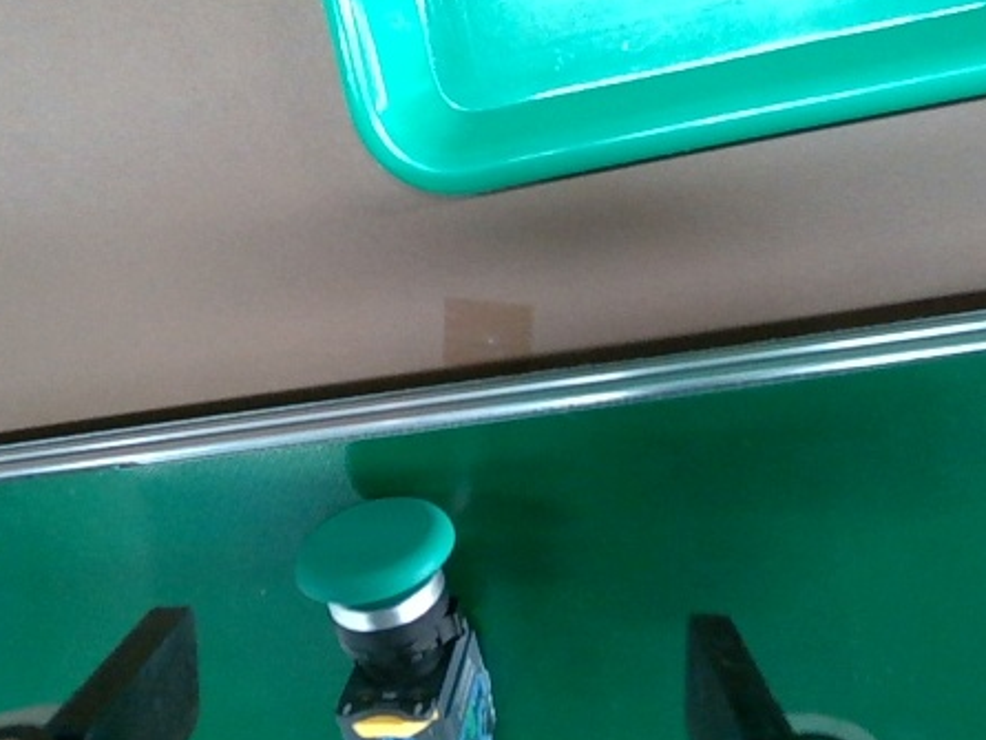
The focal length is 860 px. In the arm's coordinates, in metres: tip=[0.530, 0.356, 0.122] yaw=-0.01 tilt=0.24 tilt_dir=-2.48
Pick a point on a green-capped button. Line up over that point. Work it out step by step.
Green-capped button: at (374, 553)
Spot straight below the gripper: (502, 503)
Error right in the image ≈ -0.028 m
Error up in the image ≈ -0.006 m
Image right, in the arm's axes = (cos(yaw), sin(yaw)) = (cos(-0.01), sin(-0.01)) = (1.000, -0.010)
Image up, in the arm's axes = (-sin(yaw), cos(yaw)) = (0.010, 1.000)
Move = error right × image right + error up × image up = -0.028 × (1.000, -0.010) + (-0.006) × (0.010, 1.000) = (-0.028, -0.006) m
New position = tip + move = (0.530, 0.356) + (-0.028, -0.006) = (0.502, 0.350) m
Distance to move = √((-0.028)² + (-0.006)²) = 0.029 m
Lined up before the move (within 0.02 m)? 0.029 ≥ 0.02, so no
